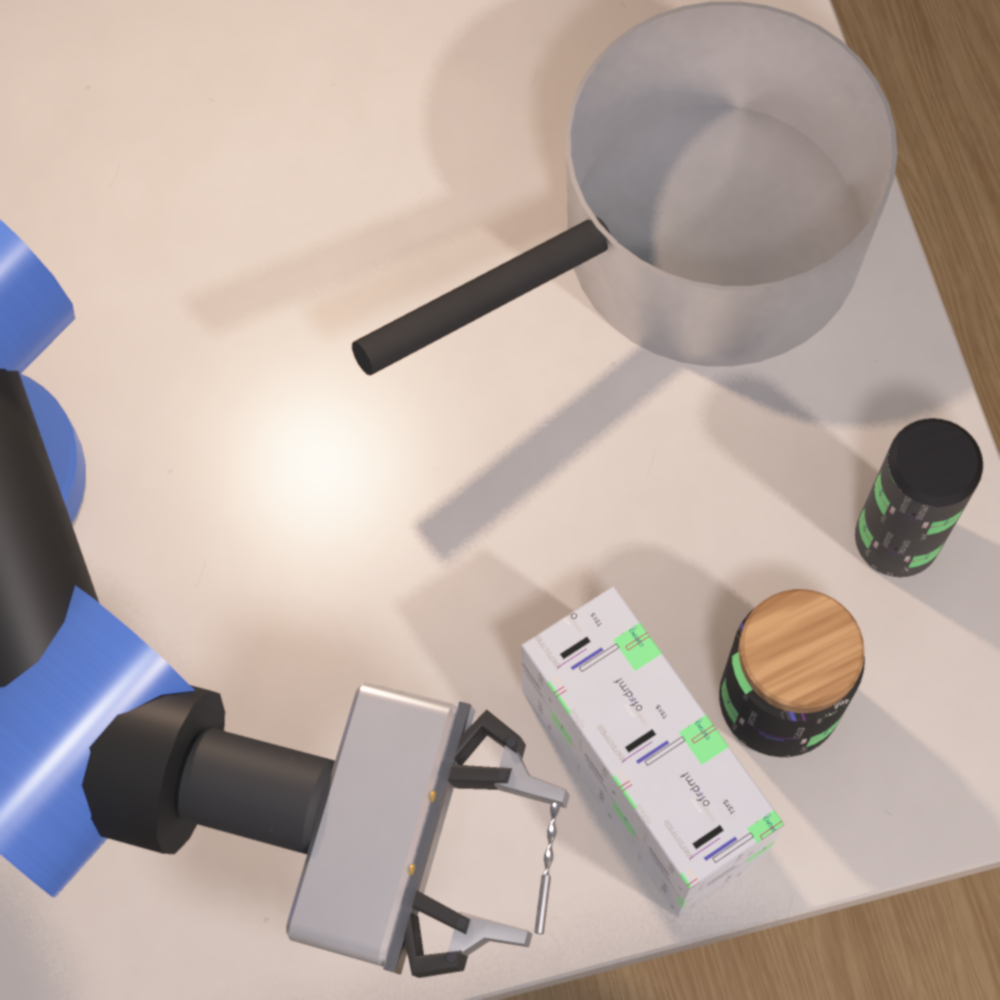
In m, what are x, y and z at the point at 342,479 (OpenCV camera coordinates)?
(-0.099, -0.013, 1.267)

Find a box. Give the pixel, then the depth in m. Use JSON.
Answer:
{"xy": [647, 751], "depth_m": 1.104}

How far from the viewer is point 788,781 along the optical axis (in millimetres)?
1196

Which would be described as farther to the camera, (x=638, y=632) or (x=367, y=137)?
(x=367, y=137)

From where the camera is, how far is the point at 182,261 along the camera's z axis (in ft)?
4.340

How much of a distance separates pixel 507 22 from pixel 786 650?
0.518 metres

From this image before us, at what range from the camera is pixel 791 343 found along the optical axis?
1282 mm

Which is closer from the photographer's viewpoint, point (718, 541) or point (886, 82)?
point (718, 541)

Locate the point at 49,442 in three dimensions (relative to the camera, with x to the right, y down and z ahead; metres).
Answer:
(-0.278, -0.035, 1.242)

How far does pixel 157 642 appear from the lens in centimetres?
123.2

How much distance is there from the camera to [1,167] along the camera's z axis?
1.350m

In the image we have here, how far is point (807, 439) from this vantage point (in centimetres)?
127.2

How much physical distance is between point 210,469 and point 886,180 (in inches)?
17.88

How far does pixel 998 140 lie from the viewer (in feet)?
6.749

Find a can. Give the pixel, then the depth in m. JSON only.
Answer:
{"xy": [918, 496], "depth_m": 1.117}

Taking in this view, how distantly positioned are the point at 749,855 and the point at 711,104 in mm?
519

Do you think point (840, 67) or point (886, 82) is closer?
point (840, 67)

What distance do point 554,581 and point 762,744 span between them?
0.540 ft

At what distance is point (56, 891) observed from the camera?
0.928m
